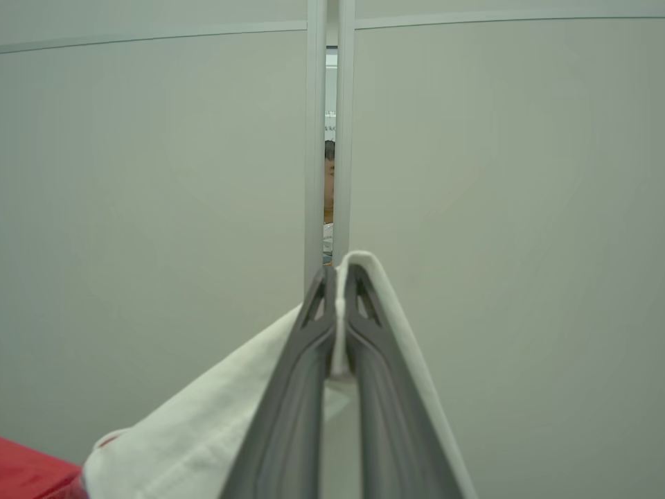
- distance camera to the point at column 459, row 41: 0.53 m
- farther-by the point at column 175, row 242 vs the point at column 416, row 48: 0.17 m
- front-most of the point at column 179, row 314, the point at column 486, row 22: The point at column 486, row 22
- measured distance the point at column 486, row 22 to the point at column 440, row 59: 0.09 m
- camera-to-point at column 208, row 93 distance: 0.61 m
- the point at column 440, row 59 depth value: 0.54 m
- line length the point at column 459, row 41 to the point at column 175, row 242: 0.64 m
